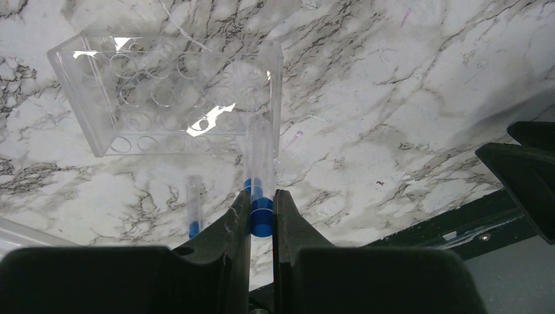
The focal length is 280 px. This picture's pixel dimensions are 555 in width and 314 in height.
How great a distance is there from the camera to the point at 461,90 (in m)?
0.226

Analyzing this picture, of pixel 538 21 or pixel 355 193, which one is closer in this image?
pixel 538 21

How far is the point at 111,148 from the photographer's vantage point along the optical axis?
0.786 feet

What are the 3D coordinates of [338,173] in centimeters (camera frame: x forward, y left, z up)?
(27.6, -5.7, -1.3)

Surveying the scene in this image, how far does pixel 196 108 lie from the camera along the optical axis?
221 mm

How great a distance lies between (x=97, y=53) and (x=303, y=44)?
0.459 feet

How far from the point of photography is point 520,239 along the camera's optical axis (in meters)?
0.365

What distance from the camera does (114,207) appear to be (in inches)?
11.24

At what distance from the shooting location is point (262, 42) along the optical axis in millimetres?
193

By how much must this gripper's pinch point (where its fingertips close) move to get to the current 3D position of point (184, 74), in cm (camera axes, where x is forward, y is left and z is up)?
(5.5, 6.2, 8.0)

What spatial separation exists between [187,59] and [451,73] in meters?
0.197

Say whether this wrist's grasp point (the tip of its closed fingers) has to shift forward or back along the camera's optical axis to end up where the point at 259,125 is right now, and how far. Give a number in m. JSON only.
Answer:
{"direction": "forward", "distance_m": 0.081}

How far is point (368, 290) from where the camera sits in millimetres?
31

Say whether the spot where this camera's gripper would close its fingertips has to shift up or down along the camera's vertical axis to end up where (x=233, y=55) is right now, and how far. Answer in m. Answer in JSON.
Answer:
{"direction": "up", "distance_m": 0.092}

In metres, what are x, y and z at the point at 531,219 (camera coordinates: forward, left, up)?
(0.207, -0.185, -0.044)

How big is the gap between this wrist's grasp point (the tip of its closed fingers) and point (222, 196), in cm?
14.6

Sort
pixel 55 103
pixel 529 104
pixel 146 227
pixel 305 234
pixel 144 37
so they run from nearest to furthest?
pixel 305 234
pixel 144 37
pixel 55 103
pixel 529 104
pixel 146 227

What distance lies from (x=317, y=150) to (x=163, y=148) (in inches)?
5.27

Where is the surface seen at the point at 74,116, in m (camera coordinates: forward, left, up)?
(0.218, 0.160, 0.034)

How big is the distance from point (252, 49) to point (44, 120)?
0.174m

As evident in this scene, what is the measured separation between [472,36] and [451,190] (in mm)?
166

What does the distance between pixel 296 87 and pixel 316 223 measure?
0.553 ft

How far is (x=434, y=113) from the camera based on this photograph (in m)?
0.238

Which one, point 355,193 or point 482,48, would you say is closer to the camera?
point 482,48

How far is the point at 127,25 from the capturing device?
0.181m

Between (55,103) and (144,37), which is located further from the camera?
(55,103)

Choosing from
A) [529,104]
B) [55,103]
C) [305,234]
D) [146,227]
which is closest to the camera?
[305,234]
